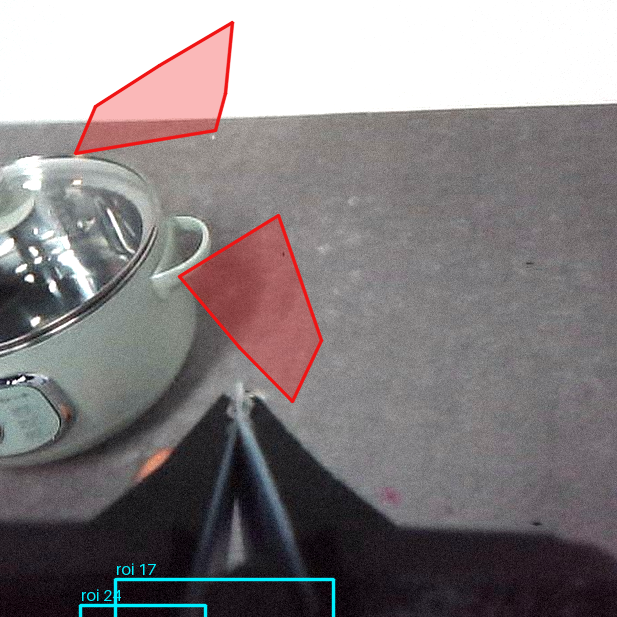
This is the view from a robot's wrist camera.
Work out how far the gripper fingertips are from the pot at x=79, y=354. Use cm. 28.4
